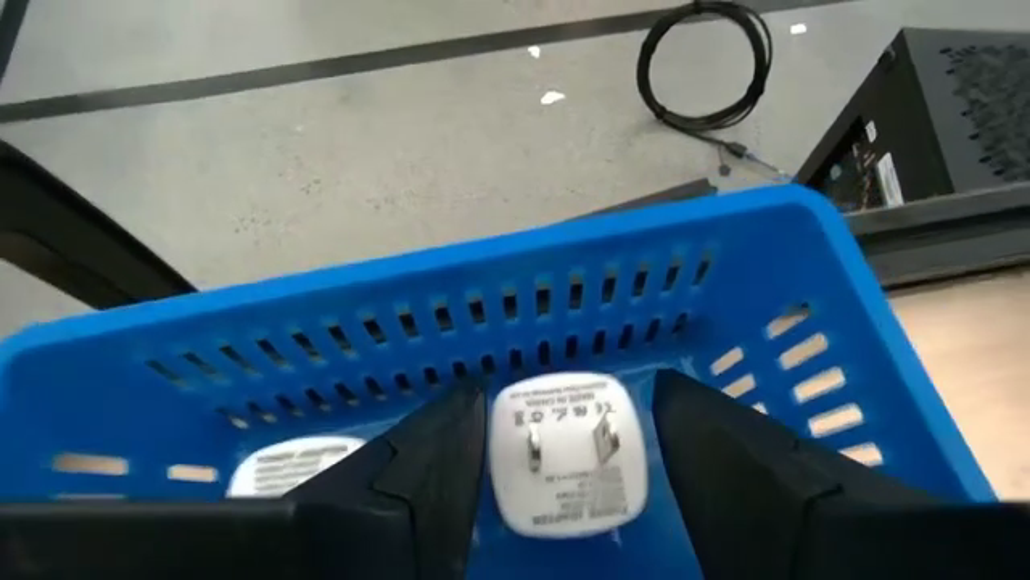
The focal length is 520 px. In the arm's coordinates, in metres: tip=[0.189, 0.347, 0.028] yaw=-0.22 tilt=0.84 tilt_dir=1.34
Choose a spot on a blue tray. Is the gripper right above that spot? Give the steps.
Blue tray: pixel (482, 290)
Where the gripper would land: (567, 386)
Gap right in the picture ~ -0.018 m
Gap up in the picture ~ 0.013 m
Picture right, in the arm's axes = (cos(yaw), sin(yaw)) = (cos(-0.22), sin(-0.22)) = (0.976, -0.218)
Picture up, in the arm's axes = (-sin(yaw), cos(yaw)) = (0.218, 0.976)
Move = gap right * picture right + gap up * picture up = -0.018 * (0.976, -0.218) + 0.013 * (0.218, 0.976) = (-0.015, 0.017) m
New position = tip + move = (0.189, 0.347) + (-0.015, 0.017) = (0.174, 0.364) m
Length of the move = sqrt((-0.015)**2 + 0.017**2) = 0.023 m
Lined up (within 0.02 m)? 0.023 >= 0.02, so no
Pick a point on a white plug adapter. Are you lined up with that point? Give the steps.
White plug adapter: pixel (554, 451)
Where the gripper would land: (567, 386)
Gap right in the picture ~ -0.004 m
Gap up in the picture ~ -0.014 m
Picture right, in the arm's axes = (cos(yaw), sin(yaw)) = (cos(-0.22), sin(-0.22)) = (0.976, -0.218)
Picture up, in the arm's axes = (-sin(yaw), cos(yaw)) = (0.218, 0.976)
Move = gap right * picture right + gap up * picture up = -0.004 * (0.976, -0.218) + (-0.014) * (0.218, 0.976) = (-0.007, -0.013) m
New position = tip + move = (0.189, 0.347) + (-0.007, -0.013) = (0.182, 0.334) m
Length of the move = sqrt((-0.007)**2 + (-0.013)**2) = 0.015 m
Lined up (within 0.02 m)? 0.015 < 0.02, so yes
